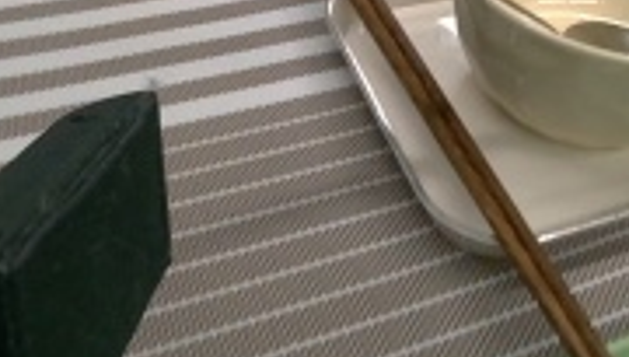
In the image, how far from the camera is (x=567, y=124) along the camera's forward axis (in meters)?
0.251

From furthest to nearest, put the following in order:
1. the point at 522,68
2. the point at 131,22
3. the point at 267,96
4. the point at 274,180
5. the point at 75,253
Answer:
the point at 131,22
the point at 267,96
the point at 274,180
the point at 522,68
the point at 75,253

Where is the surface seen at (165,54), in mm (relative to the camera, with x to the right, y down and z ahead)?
(-60, -51, 312)

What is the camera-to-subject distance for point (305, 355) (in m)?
0.227

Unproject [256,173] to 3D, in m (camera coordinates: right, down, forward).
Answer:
(-0.020, -0.002, 0.272)

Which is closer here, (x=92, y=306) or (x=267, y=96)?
(x=92, y=306)

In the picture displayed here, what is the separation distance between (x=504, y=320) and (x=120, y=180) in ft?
0.575

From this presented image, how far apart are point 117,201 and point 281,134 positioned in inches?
7.86

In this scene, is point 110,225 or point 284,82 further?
point 284,82

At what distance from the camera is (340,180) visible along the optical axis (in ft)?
0.885

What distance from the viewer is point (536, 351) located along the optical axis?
22.9 centimetres

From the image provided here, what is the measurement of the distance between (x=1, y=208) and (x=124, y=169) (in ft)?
0.052

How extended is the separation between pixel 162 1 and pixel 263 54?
58 millimetres

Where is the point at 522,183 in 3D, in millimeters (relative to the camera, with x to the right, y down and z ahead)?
(74, 2, 268)

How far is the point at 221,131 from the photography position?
0.935 ft

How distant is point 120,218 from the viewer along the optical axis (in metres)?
0.086

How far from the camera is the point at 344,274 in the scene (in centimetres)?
24.5

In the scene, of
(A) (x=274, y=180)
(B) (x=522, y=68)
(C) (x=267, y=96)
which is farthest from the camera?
(C) (x=267, y=96)

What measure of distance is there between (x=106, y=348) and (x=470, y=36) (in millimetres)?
200

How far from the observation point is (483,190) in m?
0.238

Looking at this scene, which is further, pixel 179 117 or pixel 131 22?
pixel 131 22

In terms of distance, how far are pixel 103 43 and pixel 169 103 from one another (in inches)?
1.83

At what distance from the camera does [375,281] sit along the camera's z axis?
0.797 feet
